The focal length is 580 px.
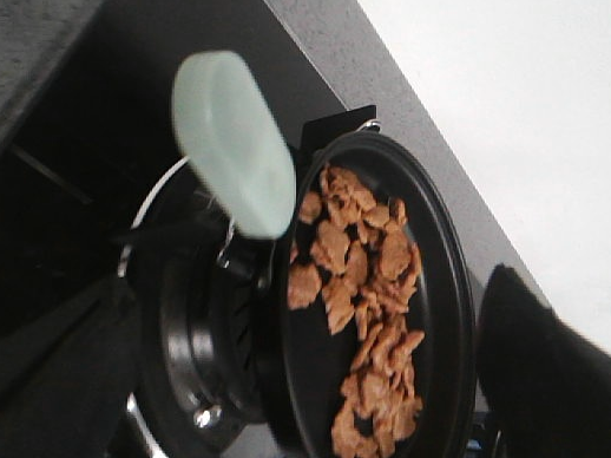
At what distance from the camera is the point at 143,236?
221 millimetres

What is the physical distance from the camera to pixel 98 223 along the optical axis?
24.7cm

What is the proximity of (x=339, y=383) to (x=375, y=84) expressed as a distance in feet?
0.94

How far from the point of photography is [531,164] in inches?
22.05

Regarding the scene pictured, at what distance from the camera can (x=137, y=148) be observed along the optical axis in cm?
26.7

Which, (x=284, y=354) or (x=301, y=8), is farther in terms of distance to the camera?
(x=301, y=8)

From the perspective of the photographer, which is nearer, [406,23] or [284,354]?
[284,354]

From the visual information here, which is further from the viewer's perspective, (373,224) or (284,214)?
(373,224)

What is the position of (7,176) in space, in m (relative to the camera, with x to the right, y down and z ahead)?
(-0.110, -0.020, 0.219)

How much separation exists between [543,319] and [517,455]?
0.075 ft

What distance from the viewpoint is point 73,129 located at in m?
0.24

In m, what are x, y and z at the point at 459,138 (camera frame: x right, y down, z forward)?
(0.151, -0.089, 0.559)

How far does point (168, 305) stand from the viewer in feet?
0.83

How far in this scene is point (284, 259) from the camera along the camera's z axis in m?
0.21

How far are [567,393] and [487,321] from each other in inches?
1.07

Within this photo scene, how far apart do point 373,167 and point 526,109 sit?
27.4 cm

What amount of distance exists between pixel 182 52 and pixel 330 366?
0.17 m

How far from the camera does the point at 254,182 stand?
0.16 meters

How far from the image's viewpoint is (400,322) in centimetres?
27.7

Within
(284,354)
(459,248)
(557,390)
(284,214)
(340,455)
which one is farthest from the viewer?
(459,248)

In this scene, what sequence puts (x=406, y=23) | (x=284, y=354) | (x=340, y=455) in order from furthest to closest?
(x=406, y=23) → (x=340, y=455) → (x=284, y=354)

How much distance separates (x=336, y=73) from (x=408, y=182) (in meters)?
0.15

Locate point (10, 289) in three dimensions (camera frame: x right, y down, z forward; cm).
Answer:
(-10.6, 2.2, 21.5)
